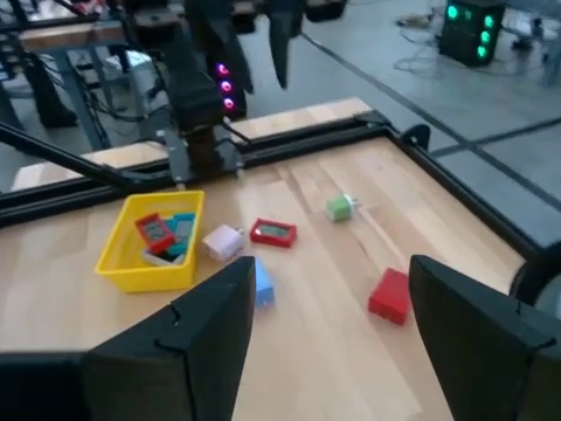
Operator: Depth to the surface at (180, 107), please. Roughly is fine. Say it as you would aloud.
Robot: Fifty-nine centimetres
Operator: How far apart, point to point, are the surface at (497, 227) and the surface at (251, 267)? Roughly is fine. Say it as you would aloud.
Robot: Fifty-four centimetres
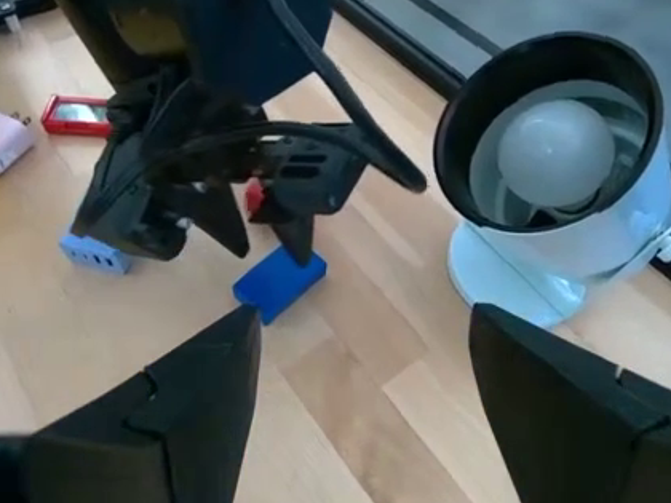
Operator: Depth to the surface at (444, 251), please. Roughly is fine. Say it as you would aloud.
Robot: Forty-one centimetres
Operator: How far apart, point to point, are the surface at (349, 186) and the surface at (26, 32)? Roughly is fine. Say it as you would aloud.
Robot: Forty-seven centimetres
